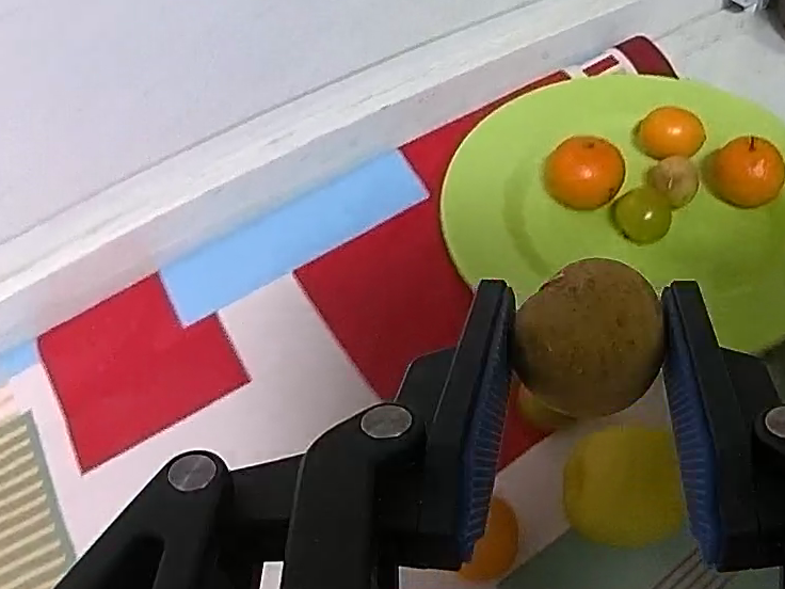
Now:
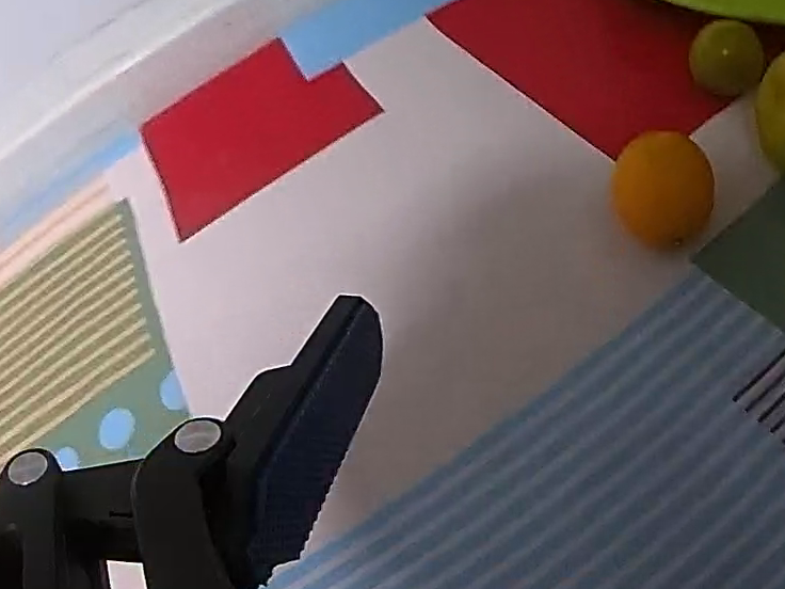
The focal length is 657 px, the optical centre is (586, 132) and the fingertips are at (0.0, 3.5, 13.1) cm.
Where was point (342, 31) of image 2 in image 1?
[217, 276]
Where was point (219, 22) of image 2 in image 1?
[106, 254]
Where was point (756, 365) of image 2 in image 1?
out of view
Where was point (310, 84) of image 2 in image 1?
[186, 331]
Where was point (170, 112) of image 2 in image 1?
[63, 329]
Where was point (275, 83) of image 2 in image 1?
[156, 322]
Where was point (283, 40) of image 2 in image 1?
[162, 276]
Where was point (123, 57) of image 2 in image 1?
[21, 275]
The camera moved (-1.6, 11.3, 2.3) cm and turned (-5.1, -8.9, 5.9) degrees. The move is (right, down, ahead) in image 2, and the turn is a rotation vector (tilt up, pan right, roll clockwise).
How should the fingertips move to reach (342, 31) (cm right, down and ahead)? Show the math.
Match in image 1: (217, 276)
Lens distortion: too large to triangulate
Depth by eye ≈ 30.6 cm
Right of the camera ≈ -12.0 cm
Down from the camera ≈ -5.0 cm
From the fingertips = (right, down, depth) - fingertips = (-12.0, -5.0, 30.6) - (0.0, 3.5, 13.1) = (-12.0, -8.5, 17.5) cm
Between the fingers? no
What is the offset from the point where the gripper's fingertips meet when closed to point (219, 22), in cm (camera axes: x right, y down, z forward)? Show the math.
Match in image 1: (106, 254)
Lens distortion: too large to triangulate
Depth by eye ≈ 28.3 cm
Right of the camera ≈ -18.0 cm
Down from the camera ≈ -5.4 cm
From the fingertips = (right, down, depth) - fingertips = (-18.0, -5.4, 28.3) - (0.0, 3.5, 13.1) = (-18.0, -8.9, 15.2) cm
Between the fingers? no
